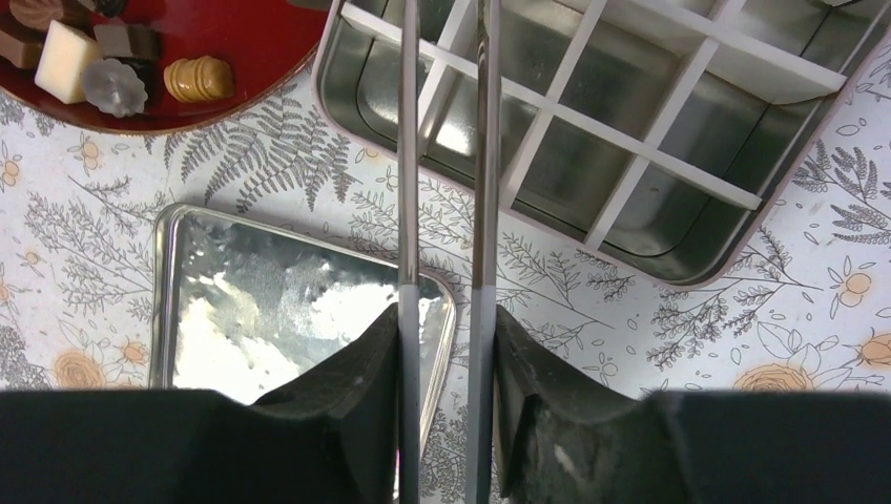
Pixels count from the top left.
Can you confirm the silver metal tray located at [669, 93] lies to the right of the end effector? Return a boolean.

true

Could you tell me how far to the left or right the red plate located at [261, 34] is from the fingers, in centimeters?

left: 9.6 centimeters

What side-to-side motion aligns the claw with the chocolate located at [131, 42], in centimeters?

left: 15.8 centimeters

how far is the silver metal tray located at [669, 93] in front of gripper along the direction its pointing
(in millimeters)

82 millimeters

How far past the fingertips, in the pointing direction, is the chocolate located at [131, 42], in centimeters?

14.4 centimeters

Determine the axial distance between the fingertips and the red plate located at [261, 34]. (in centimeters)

15.4 centimeters

